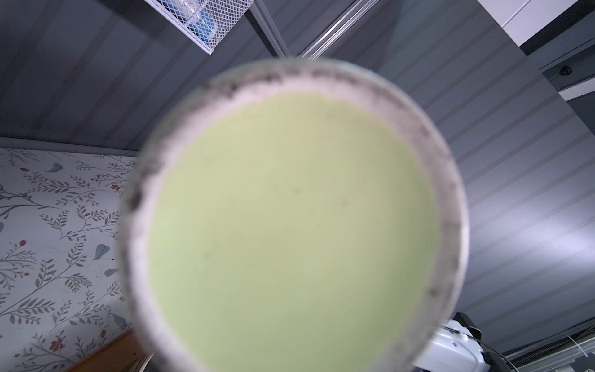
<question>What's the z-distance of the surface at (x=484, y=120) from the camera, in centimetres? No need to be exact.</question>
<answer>Maybe 56 centimetres.</answer>
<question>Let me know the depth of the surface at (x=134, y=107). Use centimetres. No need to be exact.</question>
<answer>Approximately 46 centimetres.</answer>
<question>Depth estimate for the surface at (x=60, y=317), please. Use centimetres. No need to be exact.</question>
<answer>29 centimetres, roughly.</answer>
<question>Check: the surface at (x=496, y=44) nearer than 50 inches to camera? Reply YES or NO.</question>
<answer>YES</answer>
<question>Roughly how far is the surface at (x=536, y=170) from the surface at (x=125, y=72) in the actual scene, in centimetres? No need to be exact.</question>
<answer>Around 97 centimetres.</answer>
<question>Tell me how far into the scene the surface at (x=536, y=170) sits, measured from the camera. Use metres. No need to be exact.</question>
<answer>Approximately 0.54 metres.</answer>
